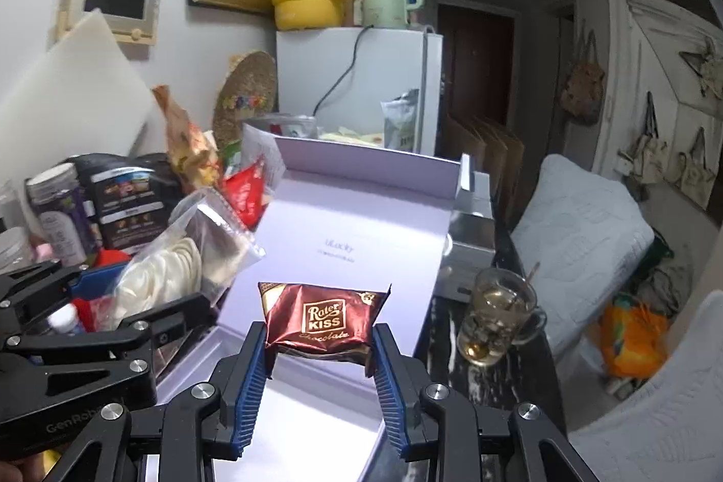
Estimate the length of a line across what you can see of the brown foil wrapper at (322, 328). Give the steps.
True span ≈ 3.8 cm
Edges: (267, 328), (371, 328)
Span in pixels = 371 - 267 = 104 px
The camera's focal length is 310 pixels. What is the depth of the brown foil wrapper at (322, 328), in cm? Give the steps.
Depth = focal length × true span / span in pixels = 310 × 3.8 / 104 = 11.3 cm
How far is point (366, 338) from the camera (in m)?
0.11
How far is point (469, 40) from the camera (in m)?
2.71
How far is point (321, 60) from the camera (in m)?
0.83
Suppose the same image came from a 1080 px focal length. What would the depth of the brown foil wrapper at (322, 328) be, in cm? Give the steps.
Depth = focal length × true span / span in pixels = 1080 × 3.8 / 104 = 39.5 cm
